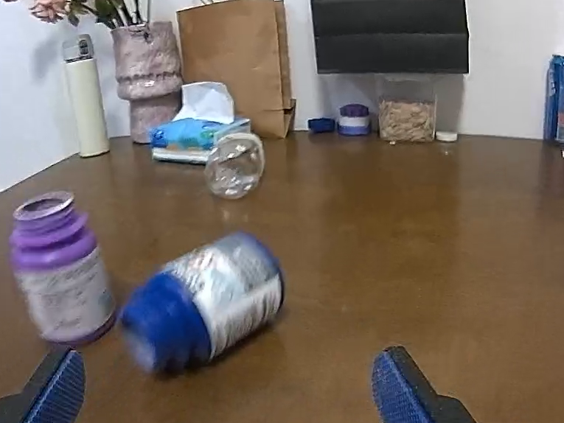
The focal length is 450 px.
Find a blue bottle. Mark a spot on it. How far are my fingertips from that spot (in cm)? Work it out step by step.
Where the fingertips would meet: pixel (232, 352), depth ≈ 12.9 cm
Blue bottle: pixel (217, 294), depth ≈ 26.3 cm
Forward = object depth − fingertip depth = 26.3 − 12.9 = 13.4 cm
Right of the fingertips ≈ -0.8 cm
Down from the fingertips ≈ 0.3 cm
Total distance = √(forward² + right² + down²) = √(13.4² + (-0.8)² + 0.3²) = 13.4 cm
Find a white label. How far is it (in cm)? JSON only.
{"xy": [70, 301], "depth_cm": 29.4}
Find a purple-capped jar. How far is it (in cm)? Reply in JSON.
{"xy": [57, 264], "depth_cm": 28.2}
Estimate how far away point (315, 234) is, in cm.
44.1
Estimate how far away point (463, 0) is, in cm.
55.6
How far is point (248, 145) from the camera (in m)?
0.55
